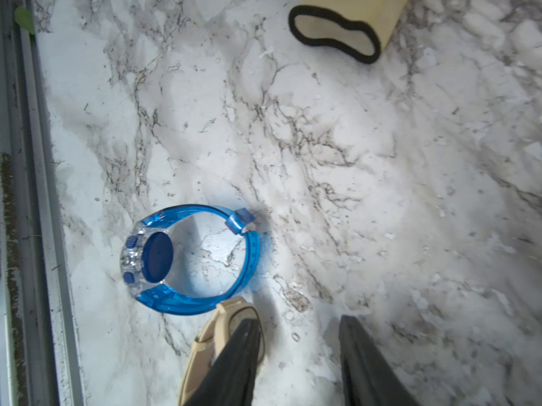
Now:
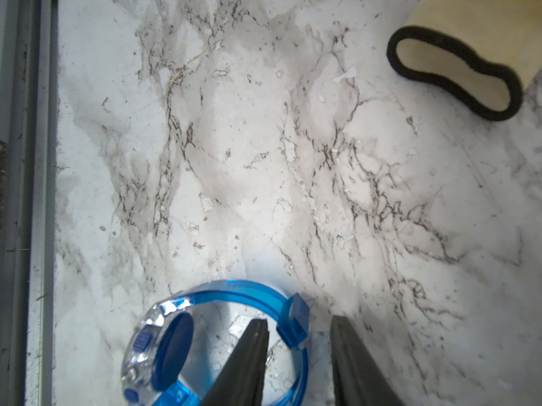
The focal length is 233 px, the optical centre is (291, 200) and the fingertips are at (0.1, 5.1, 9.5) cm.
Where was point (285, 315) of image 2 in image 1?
[232, 213]
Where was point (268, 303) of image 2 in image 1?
[220, 210]
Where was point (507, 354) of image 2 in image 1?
[390, 216]
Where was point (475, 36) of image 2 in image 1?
[341, 4]
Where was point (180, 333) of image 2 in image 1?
[160, 243]
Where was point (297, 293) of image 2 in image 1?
[244, 208]
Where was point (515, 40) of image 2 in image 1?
[371, 3]
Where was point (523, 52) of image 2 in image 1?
[385, 11]
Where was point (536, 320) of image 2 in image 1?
[407, 190]
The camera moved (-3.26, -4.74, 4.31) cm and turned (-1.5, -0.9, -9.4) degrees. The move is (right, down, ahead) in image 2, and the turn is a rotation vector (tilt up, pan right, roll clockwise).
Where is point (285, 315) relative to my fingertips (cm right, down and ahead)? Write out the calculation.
In image 1: (232, 213)
Lens distortion: small
Without the rotation = (232, 213) rotated by (1.5, 0.9, 9.4) degrees = (235, 197)
Parallax in y = 197 - 315 = -118 px
Pixels from centre = 197 - 200 = -3 px
Depth = (focal length · move down - pixels from centre · move ahead) / parallax = (233 · (-4.74) - (-3) · 4.31) / (-118) = (-1104.42 - (-12.93)) / (-118) = -1091.49 / (-118) = 9.2 cm
Right of the camera ≈ -0.2 cm
Down from the camera ≈ 4.2 cm
Offset = (right, down, depth) - fingertips = (-0.2, 4.2, 9.2) - (0.1, 5.1, 9.5) = (-0.3, -0.9, -0.3) cm
Would closing now pinch that exact spot? yes
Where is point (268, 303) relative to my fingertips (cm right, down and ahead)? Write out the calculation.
In image 1: (220, 210)
Lens distortion: small
Without the rotation = (220, 210) rotated by (1.5, 0.9, 9.4) degrees = (224, 193)
Parallax in y = 193 - 303 = -110 px
Pixels from centre = 193 - 200 = -7 px
Depth = (focal length · move down - pixels from centre · move ahead) / parallax = (233 · (-4.74) - (-7) · 4.31) / (-110) = (-1104.42 - (-30.17)) / (-110) = -1074.25 / (-110) = 9.8 cm
Right of the camera ≈ -1.0 cm
Down from the camera ≈ 4.0 cm
Offset = (right, down, depth) - fingertips = (-1.0, 4.0, 9.8) - (0.1, 5.1, 9.5) = (-1.1, -1.1, 0.3) cm
Would closing now pinch that exact spot? maybe
